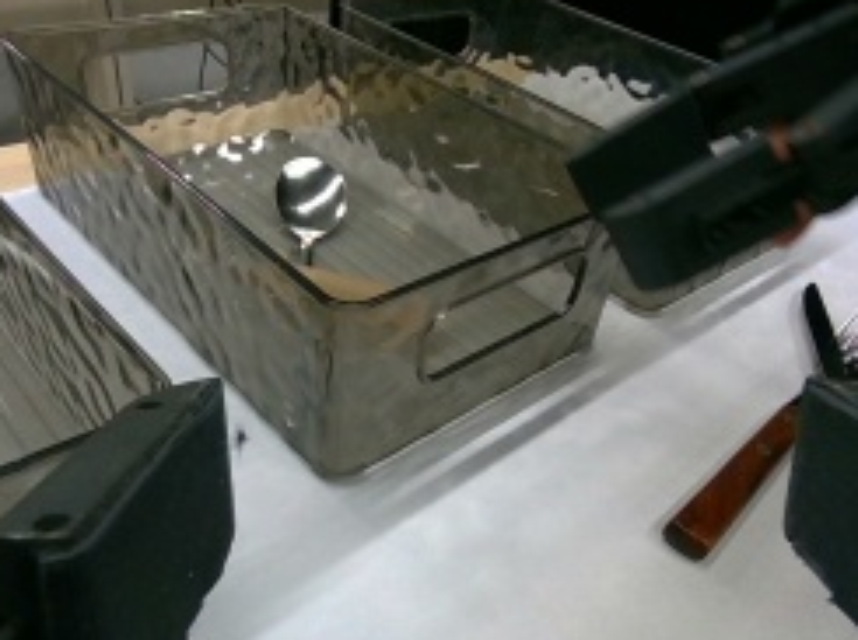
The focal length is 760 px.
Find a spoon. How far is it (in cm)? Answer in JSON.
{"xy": [309, 183], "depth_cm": 37.3}
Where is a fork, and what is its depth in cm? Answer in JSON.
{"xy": [852, 351], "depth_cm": 36.8}
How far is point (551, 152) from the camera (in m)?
0.326
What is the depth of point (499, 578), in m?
0.242
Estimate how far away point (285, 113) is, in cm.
46.3
